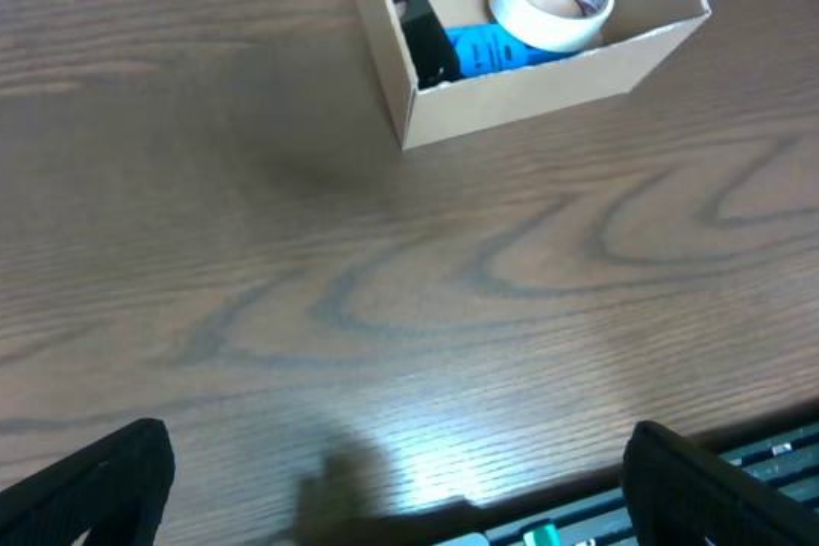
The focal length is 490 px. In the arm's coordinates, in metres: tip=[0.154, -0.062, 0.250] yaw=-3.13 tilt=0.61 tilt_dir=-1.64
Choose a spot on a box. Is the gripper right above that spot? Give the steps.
Box: pixel (448, 111)
Spot straight below the gripper: (370, 374)
Error right in the image ≈ 0.045 m
Error up in the image ≈ 0.168 m
Image right, in the arm's axes = (cos(yaw), sin(yaw)) = (cos(-3.13), sin(-3.13)) = (-1.000, -0.012)
Image up, in the arm's axes = (-sin(yaw), cos(yaw)) = (0.012, -1.000)
Move = error right * image right + error up * image up = 0.045 * (-1.000, -0.012) + 0.168 * (0.012, -1.000) = (-0.043, -0.169) m
New position = tip + move = (0.154, -0.062) + (-0.043, -0.169) = (0.111, -0.231) m
Length of the move = sqrt((-0.043)^2 + (-0.169)^2) = 0.174 m
Lined up (within 0.02 m)? 0.174 >= 0.02, so no
